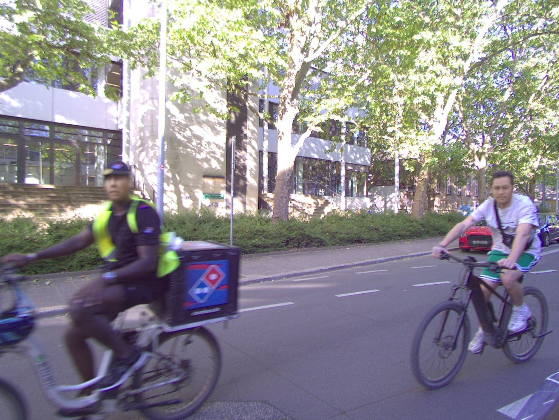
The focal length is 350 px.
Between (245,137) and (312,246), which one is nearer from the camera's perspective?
(312,246)

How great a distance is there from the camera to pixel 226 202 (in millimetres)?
18584

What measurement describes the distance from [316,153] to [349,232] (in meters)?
17.6

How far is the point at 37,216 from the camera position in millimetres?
12004

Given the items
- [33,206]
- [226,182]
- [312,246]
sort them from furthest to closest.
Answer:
[226,182] > [33,206] > [312,246]

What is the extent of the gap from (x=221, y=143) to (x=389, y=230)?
31.1 feet

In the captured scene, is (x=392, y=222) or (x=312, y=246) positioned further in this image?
(x=392, y=222)

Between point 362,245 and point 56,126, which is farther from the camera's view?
point 56,126

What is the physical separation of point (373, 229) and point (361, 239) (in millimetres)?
1059

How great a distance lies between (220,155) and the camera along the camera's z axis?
18.3 metres

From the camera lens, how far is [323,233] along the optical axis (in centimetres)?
1267

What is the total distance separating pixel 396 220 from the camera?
15.9m

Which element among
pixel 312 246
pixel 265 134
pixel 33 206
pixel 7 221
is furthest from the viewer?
pixel 265 134

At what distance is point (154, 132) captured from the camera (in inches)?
648

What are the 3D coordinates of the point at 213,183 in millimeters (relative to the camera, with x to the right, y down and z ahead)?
(-3401, -1301, 18094)

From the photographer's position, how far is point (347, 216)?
14.7 m

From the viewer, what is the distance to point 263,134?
21411 mm

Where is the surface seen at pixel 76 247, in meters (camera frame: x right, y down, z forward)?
(-1.34, 0.24, 2.29)

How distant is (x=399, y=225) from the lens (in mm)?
15403

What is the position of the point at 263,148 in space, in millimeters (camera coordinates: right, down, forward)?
(-969, -3630, 21453)

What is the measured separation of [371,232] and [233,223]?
6747mm

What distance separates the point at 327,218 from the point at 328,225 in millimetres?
1002

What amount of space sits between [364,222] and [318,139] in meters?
16.3
